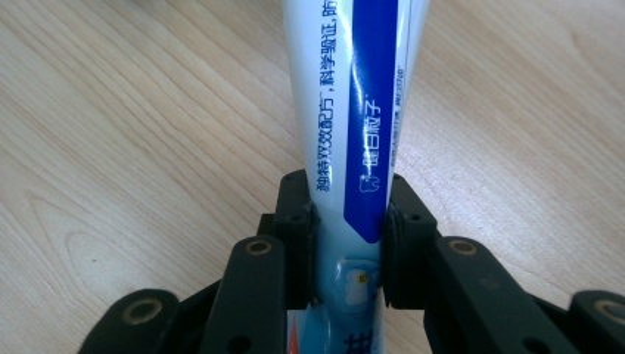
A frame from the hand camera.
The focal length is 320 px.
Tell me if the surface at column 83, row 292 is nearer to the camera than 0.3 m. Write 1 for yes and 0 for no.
1
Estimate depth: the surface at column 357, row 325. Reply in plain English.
In camera coordinates, the surface at column 357, row 325 has a depth of 0.080 m.
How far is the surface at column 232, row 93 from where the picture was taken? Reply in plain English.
From the lens, the surface at column 232, row 93 is about 0.160 m away.
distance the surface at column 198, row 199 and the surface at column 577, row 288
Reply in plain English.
Taking depth into account, the surface at column 198, row 199 and the surface at column 577, row 288 are 0.180 m apart.
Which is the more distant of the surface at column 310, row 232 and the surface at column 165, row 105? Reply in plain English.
Comparing how far the surface at column 310, row 232 and the surface at column 165, row 105 are from the camera, the farther is the surface at column 165, row 105.
